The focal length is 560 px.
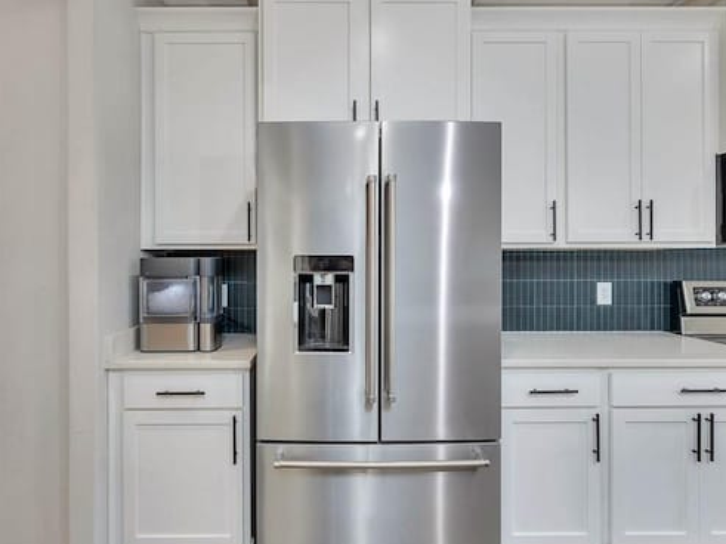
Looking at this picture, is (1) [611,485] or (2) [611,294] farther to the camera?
(2) [611,294]

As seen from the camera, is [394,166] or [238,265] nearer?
[394,166]

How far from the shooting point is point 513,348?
2597 mm

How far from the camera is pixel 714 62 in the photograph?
9.04ft

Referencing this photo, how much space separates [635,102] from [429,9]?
108 cm

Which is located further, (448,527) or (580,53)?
(580,53)

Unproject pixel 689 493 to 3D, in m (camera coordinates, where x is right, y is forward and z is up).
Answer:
(1.33, 2.35, -0.90)

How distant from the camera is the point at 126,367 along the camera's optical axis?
7.11ft

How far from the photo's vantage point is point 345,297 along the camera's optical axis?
210cm

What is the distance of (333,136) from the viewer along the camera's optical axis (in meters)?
2.07

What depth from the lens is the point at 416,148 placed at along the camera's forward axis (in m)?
2.09

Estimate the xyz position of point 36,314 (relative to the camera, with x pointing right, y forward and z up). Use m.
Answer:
(-1.30, 2.15, -0.17)

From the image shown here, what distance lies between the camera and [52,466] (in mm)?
2147

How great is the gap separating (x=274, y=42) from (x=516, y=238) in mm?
1442

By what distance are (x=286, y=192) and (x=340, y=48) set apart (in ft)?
2.82

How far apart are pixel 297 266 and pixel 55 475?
4.22 feet

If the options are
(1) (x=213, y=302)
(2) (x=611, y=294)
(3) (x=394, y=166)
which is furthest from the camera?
(2) (x=611, y=294)

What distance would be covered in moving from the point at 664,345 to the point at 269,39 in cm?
229

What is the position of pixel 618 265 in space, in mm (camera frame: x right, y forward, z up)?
(1354, 3055, 34)

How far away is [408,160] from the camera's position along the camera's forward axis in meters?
2.09

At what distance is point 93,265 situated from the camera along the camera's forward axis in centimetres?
210

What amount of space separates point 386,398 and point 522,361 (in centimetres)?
62

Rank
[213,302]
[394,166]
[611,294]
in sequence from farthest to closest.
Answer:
1. [611,294]
2. [213,302]
3. [394,166]
